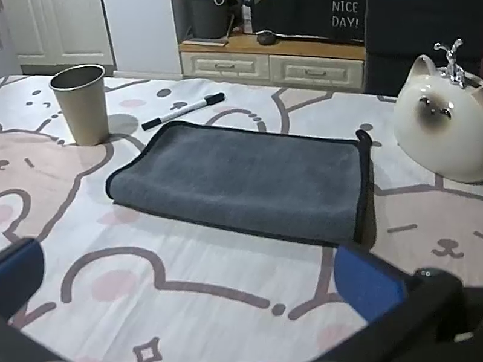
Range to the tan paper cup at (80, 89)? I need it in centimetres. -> 60.5
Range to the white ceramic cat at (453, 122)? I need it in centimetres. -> 46.2
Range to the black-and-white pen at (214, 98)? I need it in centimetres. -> 73.6
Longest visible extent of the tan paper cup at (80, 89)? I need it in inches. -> 4.8
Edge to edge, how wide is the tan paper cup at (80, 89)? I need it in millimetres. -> 66
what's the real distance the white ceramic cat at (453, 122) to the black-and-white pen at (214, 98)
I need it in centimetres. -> 38.6
